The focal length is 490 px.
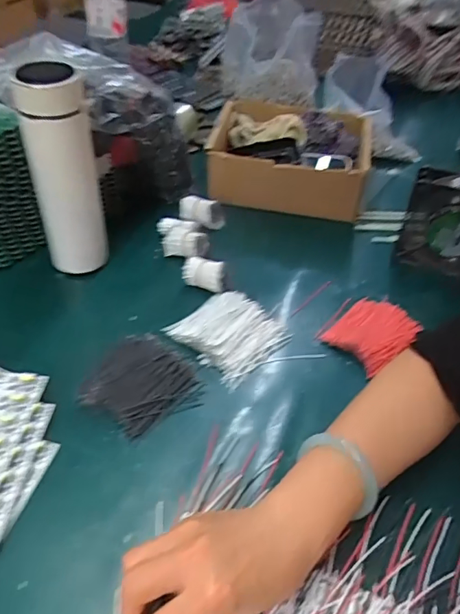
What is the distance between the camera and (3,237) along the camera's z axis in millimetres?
588

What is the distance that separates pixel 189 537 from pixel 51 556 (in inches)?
5.12

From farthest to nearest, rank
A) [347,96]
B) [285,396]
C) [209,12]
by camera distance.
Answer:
[209,12] > [347,96] > [285,396]

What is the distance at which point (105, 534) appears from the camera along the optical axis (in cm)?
38.3

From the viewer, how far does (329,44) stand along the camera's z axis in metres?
1.009

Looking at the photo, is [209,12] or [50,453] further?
[209,12]

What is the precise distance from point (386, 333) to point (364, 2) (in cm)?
89.7

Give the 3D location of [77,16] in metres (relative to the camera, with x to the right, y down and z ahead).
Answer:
(-0.411, -0.781, 1.325)

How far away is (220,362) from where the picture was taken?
20.03 inches

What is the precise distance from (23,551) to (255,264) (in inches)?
15.90

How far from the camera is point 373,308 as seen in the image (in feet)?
1.835

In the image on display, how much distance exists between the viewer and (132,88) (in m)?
0.584

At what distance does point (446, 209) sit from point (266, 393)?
1.024 feet

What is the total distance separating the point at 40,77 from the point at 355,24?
2.870 ft

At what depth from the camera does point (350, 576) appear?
1.184 feet

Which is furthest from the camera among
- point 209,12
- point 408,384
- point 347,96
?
point 209,12

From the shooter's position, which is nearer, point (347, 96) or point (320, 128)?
point (320, 128)

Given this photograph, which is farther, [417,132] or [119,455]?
[417,132]

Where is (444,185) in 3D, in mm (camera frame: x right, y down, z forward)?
(244, -138, 560)

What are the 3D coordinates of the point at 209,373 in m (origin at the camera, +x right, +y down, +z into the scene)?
(-0.021, 0.068, 0.504)

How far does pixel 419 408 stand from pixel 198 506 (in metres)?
0.198

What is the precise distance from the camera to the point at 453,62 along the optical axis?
39.92 inches

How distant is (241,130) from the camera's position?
74.4cm
